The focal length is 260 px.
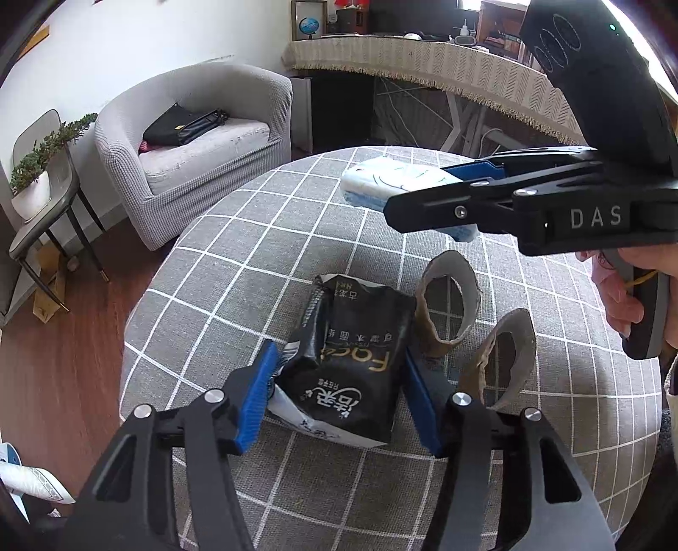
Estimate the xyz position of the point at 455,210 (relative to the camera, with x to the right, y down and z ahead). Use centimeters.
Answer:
(4.6, -2.7, 9.0)

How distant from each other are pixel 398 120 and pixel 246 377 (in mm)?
1633

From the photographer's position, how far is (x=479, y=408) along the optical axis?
66 mm

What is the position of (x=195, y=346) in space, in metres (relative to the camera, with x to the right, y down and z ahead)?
(-0.076, 0.035, 0.123)

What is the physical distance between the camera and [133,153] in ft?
1.676

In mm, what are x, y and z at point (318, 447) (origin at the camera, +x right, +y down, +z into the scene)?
(-8, 73, 97)

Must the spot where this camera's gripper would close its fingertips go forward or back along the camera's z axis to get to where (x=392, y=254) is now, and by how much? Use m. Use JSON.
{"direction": "forward", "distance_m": 0.040}

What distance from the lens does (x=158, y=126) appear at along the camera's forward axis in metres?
0.758

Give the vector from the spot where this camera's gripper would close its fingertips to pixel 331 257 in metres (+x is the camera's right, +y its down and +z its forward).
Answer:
(-0.003, -0.050, 0.036)

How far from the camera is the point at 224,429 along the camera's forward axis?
0.204ft

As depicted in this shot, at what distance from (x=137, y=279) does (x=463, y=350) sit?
1097 mm

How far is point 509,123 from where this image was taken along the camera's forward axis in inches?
28.52

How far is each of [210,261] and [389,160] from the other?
0.425 feet

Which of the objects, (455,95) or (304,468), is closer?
(304,468)

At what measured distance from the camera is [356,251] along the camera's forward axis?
170mm

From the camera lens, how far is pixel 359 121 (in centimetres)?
138.5

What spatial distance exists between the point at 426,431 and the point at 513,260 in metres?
0.161

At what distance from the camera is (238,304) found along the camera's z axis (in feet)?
0.465

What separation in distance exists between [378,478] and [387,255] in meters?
0.131

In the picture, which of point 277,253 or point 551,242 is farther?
point 277,253

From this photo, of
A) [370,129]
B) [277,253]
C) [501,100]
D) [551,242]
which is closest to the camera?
[551,242]

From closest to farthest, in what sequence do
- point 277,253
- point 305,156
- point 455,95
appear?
1. point 277,253
2. point 455,95
3. point 305,156

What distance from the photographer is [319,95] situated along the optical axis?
44.34 inches

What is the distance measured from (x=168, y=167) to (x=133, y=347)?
0.765m

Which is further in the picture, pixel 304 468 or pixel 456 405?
pixel 304 468

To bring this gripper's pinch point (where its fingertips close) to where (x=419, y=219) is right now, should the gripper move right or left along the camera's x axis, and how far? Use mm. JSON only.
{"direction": "right", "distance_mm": 36}

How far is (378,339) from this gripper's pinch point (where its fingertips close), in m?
0.033
